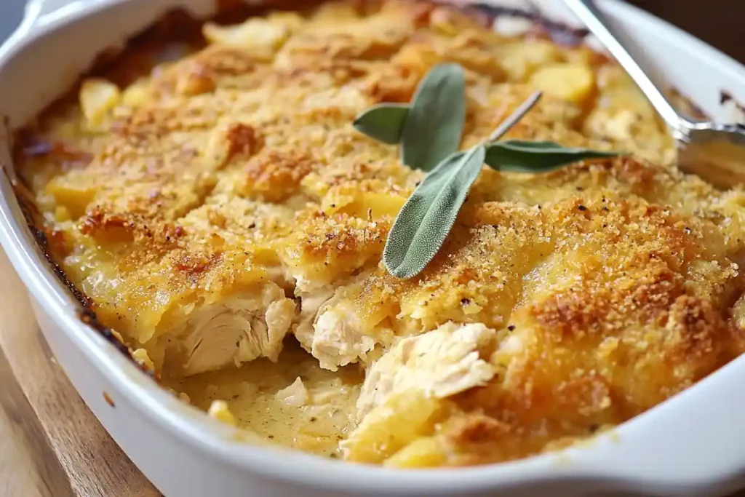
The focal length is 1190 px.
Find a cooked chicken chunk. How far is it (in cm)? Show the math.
Pixel: (417, 386)
Endpoints: (345, 451), (486, 327)
Size in pixels = √((486 − 345)² + (451 − 327)²) = 188 px
Actual size ≈ 4.8 cm
Depth = focal length × actual size / size in pixels = 1190 × 4.8 / 188 = 30.4 cm
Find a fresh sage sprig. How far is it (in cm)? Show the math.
Pixel: (445, 162)
Endpoints: (383, 260), (535, 93)
Size in pixels = √((535 − 383)² + (260 − 93)²) = 226 px
Actual size ≈ 6.9 cm
Depth = focal length × actual size / size in pixels = 1190 × 6.9 / 226 = 36.3 cm
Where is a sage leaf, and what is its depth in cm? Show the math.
Pixel: (536, 155)
Endpoints: (486, 156), (620, 153)
Size in pixels = √((620 − 486)² + (156 − 153)²) = 134 px
Actual size ≈ 4.1 cm
Depth = focal length × actual size / size in pixels = 1190 × 4.1 / 134 = 36.4 cm
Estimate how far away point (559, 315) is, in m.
0.313
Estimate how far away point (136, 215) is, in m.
0.361
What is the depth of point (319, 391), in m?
0.348
